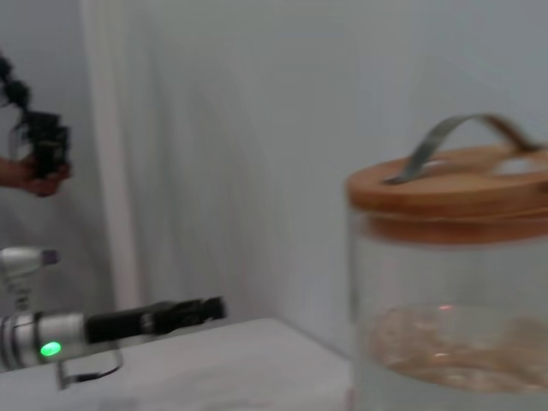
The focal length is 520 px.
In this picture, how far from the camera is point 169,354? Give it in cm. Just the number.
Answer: 86.0
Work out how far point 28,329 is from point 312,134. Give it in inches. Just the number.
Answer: 19.0
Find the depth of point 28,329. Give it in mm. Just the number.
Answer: 539
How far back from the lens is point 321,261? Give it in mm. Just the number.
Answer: 842
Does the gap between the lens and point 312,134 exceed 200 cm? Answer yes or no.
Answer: no
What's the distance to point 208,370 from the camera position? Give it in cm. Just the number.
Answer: 80.7
